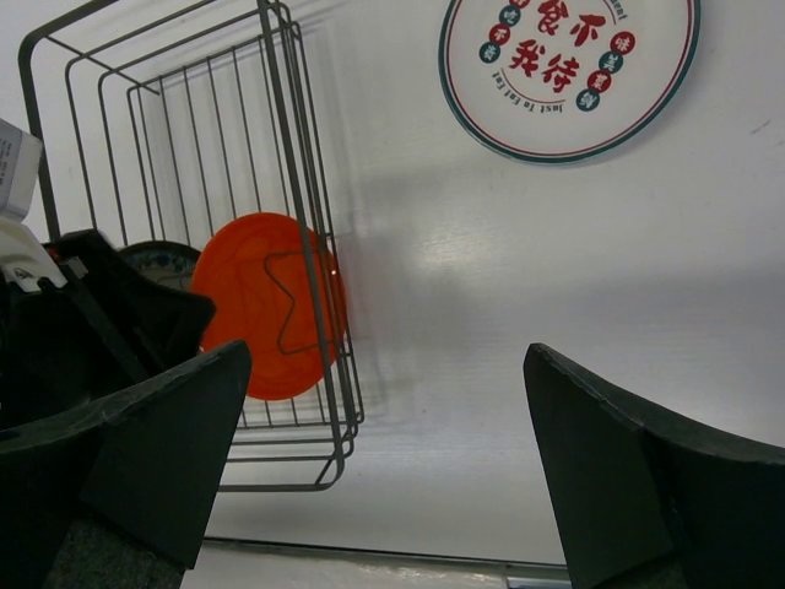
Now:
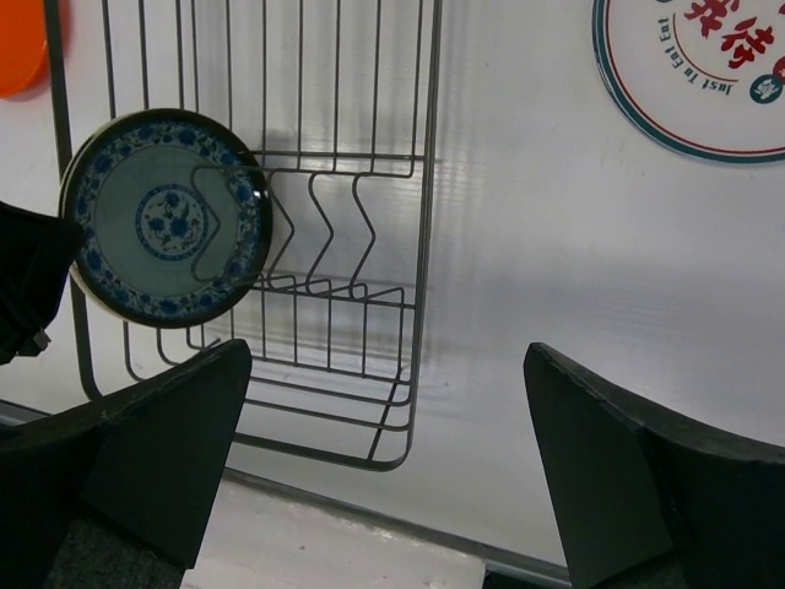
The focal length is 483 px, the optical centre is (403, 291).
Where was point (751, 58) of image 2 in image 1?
[568, 82]
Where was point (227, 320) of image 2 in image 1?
hidden
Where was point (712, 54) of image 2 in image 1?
[539, 87]
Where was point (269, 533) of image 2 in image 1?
out of view
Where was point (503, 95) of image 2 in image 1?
[400, 161]
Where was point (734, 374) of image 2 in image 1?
[659, 334]
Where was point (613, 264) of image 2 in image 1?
[525, 267]
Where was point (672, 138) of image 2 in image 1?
[534, 154]
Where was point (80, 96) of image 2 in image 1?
hidden
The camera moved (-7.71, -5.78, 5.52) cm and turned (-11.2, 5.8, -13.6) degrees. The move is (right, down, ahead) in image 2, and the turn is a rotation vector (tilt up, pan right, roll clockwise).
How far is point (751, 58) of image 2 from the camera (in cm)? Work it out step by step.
In image 1: (568, 82)
Lens distortion: small
Without the rotation = (568, 82) rotated by (11.2, -5.8, 13.6) degrees = (588, 13)
Disparity in x = 588 - 751 = -163 px
Pixels from centre = 588 - 403 = 185 px
Depth = (focal length * move right - pixels from centre * move ahead) / disparity = (483 * (-7.71) - 185 * 5.52) / (-163) = (-3723.93 - 1021.2) / (-163) = -4745.13 / (-163) = 29.1 cm
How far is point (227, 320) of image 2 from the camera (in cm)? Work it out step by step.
In image 1: hidden, so can't triangulate
Depth by eye ~ 43.3 cm
